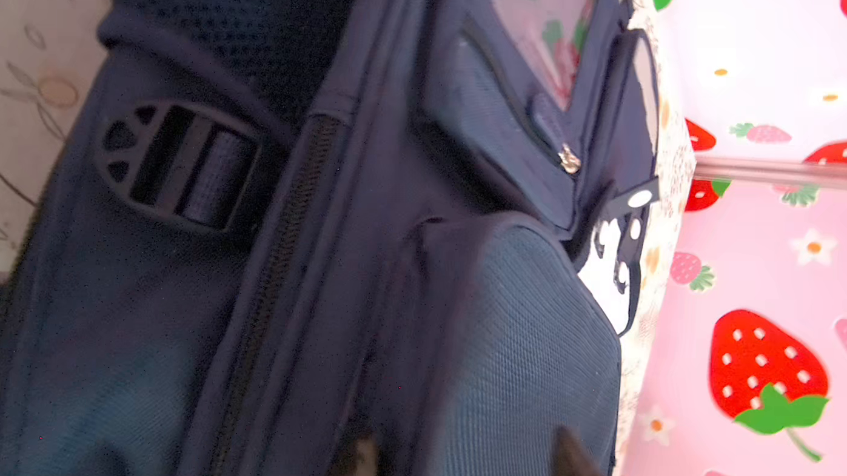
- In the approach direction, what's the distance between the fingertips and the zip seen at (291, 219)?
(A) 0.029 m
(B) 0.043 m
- B
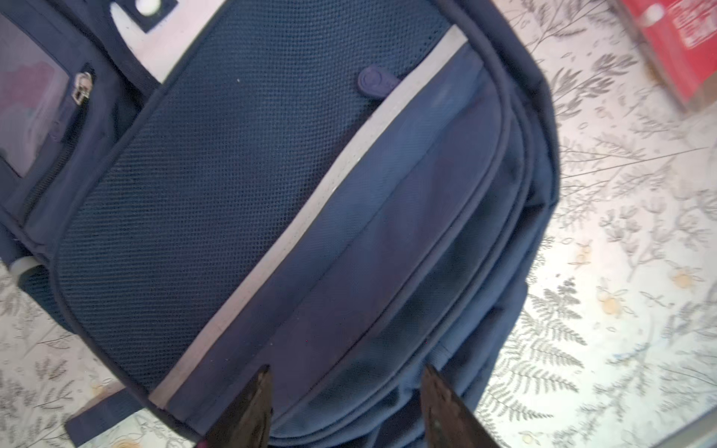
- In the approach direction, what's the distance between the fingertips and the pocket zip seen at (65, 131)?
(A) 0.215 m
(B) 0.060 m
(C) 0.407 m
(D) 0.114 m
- D
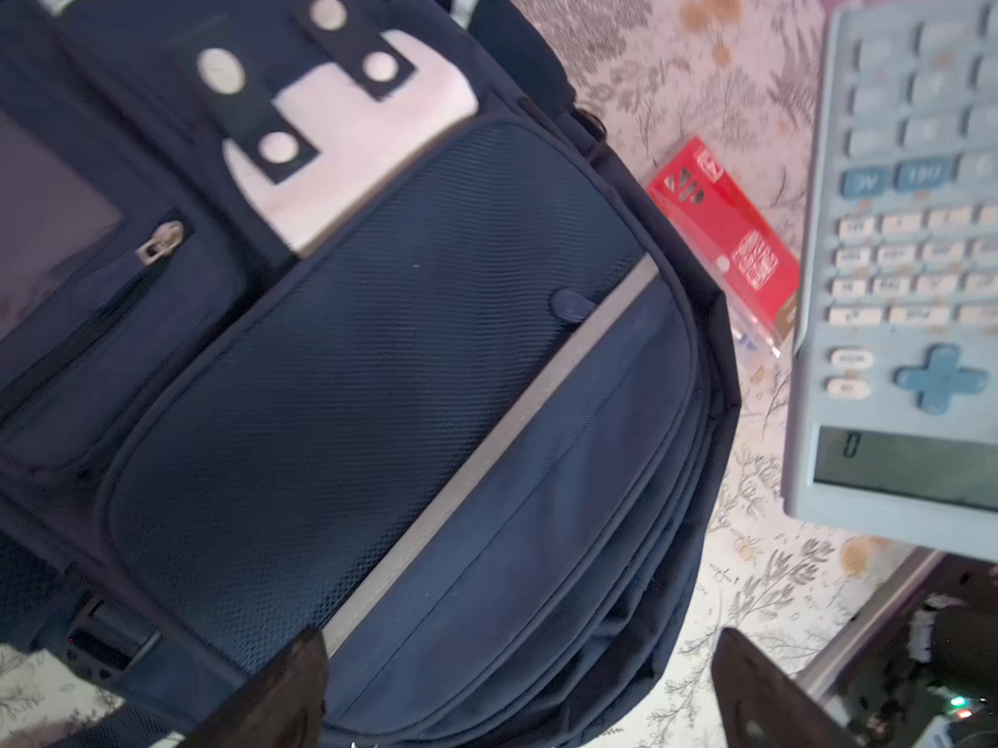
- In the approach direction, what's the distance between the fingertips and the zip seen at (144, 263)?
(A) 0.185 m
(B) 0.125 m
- B
